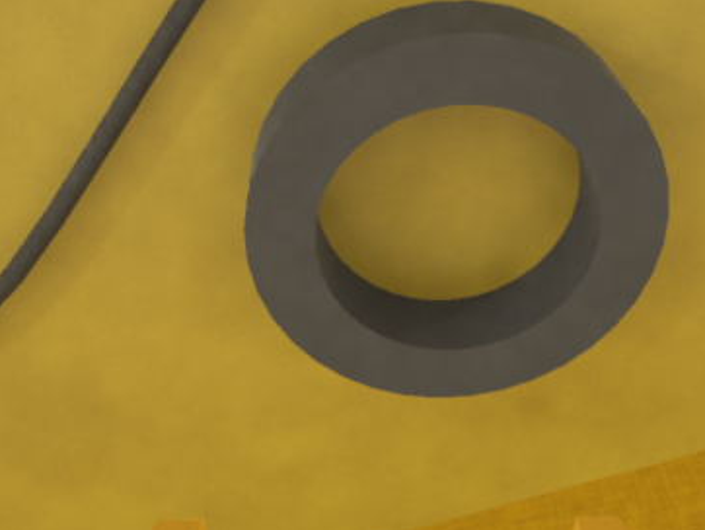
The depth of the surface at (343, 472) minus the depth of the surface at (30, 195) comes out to 0.064 m.
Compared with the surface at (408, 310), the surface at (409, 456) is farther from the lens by 0.044 m.
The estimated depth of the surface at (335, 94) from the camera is 0.217 m.
